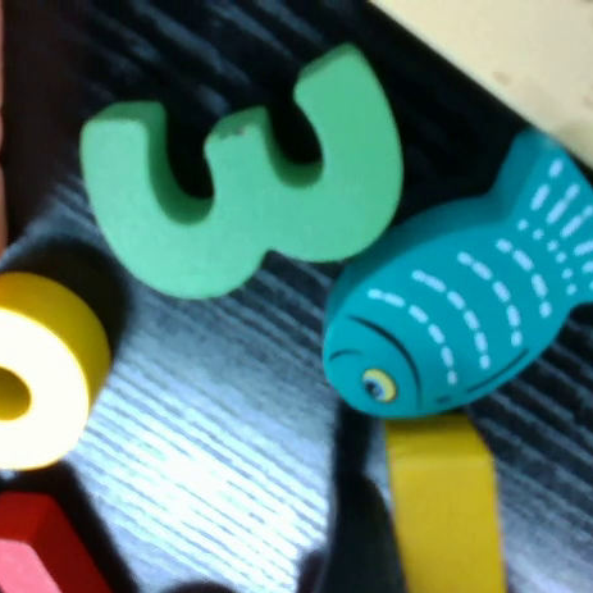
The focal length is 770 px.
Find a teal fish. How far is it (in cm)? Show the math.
Position in the image: (459, 297)
Endpoints: (412, 219), (523, 368)
Span in the image = sqrt((523 - 412)**2 + (368 - 219)**2) = 186 px
Real span ~ 2.2 cm
Distance = focal length * real span / span in the image = 770 * 2.2 / 186 = 9.1 cm
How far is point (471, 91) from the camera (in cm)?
8.8
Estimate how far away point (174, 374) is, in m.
0.11
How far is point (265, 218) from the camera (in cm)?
8.7
